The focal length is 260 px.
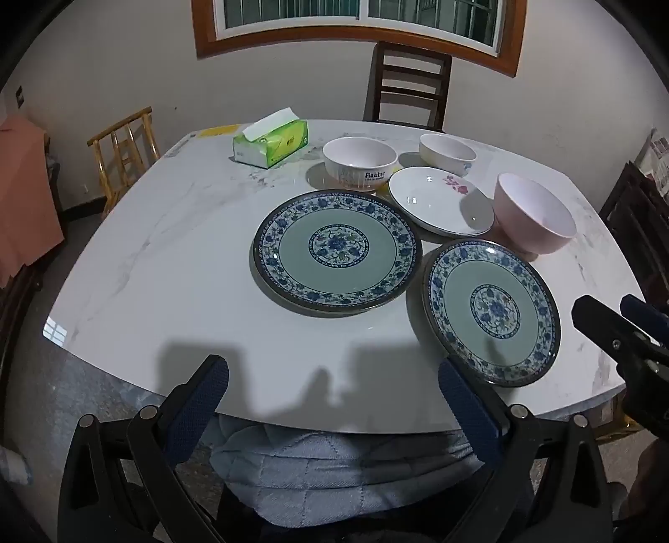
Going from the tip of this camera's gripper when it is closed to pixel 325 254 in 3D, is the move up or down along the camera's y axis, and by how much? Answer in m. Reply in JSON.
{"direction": "up", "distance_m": 0.070}

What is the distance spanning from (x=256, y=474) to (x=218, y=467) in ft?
0.216

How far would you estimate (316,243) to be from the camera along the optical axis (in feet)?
1.028

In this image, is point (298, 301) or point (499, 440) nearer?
point (499, 440)

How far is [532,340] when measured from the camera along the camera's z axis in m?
0.231

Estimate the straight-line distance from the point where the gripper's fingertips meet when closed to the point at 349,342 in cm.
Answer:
11.8

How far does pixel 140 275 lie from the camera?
0.293 metres

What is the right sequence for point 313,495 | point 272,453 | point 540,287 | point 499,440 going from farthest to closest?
point 540,287 > point 272,453 > point 313,495 > point 499,440

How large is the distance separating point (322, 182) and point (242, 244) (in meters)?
0.176

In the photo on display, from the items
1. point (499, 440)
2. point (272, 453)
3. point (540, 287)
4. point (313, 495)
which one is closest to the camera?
point (499, 440)

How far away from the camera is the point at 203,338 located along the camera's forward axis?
0.244 meters

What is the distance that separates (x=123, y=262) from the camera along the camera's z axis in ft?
1.007

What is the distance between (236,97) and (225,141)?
2.291ft

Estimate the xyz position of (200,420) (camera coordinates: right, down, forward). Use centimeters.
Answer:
(-4.8, 5.0, 7.5)

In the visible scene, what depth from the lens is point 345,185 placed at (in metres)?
0.360

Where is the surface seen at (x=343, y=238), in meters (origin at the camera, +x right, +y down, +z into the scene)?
(0.013, -0.057, 0.319)

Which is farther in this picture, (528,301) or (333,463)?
(528,301)

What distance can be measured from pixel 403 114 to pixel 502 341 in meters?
1.186

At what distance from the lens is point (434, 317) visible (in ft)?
0.785

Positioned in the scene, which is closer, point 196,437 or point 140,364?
point 196,437

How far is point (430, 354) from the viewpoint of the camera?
237 millimetres

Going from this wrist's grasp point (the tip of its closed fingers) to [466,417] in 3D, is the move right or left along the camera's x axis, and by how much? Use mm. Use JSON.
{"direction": "right", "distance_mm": 48}

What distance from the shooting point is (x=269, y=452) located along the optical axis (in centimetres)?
21.8

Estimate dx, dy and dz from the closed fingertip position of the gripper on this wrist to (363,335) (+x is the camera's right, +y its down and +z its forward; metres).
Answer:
(0.030, 0.016, 0.120)

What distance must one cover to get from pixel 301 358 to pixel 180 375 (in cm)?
13.0

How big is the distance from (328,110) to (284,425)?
4.135 feet

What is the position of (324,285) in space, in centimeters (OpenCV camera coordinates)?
(-0.9, 0.1, 27.6)
